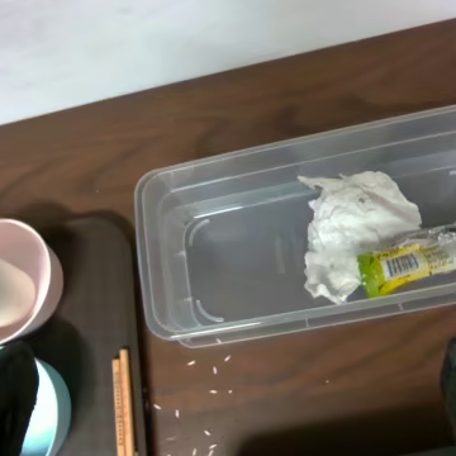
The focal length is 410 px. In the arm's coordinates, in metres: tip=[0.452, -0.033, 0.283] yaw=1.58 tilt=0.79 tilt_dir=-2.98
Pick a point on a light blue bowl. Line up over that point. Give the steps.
Light blue bowl: at (50, 422)
Spot straight below the gripper: (281, 375)
Error right in the image ≈ -0.211 m
Error up in the image ≈ -0.043 m
Image right, in the arm's axes = (cos(yaw), sin(yaw)) = (cos(1.58), sin(1.58)) = (-0.009, 1.000)
Image up, in the arm's axes = (-sin(yaw), cos(yaw)) = (-1.000, -0.009)
Move = error right * image right + error up * image up = -0.211 * (-0.009, 1.000) + (-0.043) * (-1.000, -0.009) = (0.045, -0.211) m
New position = tip + move = (0.452, -0.033) + (0.045, -0.211) = (0.497, -0.244) m
Length of the move = sqrt(0.045^2 + (-0.211)^2) = 0.216 m
Lined up already (within 0.02 m)? 0.216 >= 0.02, so no
